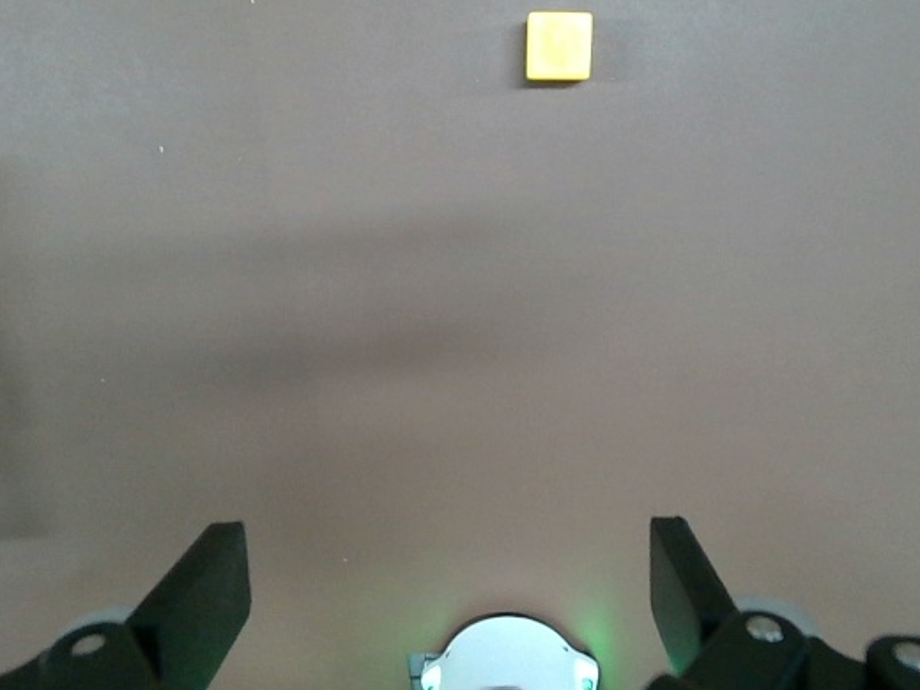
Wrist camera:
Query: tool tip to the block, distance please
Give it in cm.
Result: 44.5
